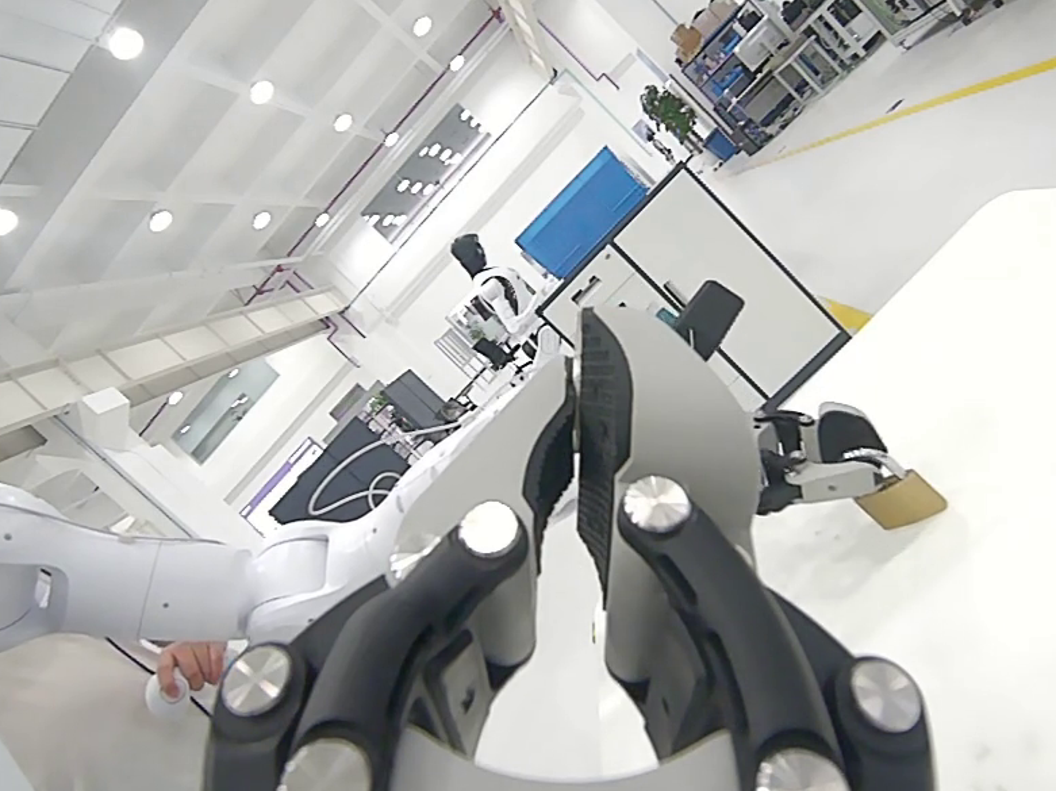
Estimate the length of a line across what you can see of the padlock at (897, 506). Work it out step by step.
Actual size ≈ 4.0 cm
Endpoints: (872, 519), (934, 488)
Size in the image = √((934 - 872)² + (519 - 488)²) = 69 px
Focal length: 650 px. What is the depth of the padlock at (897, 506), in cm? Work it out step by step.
Depth = focal length · actual size / size in the image = 650 · 4.0 / 69 = 37.7 cm
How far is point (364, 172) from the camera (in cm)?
574.7
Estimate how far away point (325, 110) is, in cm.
521.7
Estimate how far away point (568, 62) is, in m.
5.623
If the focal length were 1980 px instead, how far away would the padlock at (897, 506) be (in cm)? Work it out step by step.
Depth = focal length · actual size / size in the image = 1980 · 4.0 / 69 = 114.8 cm
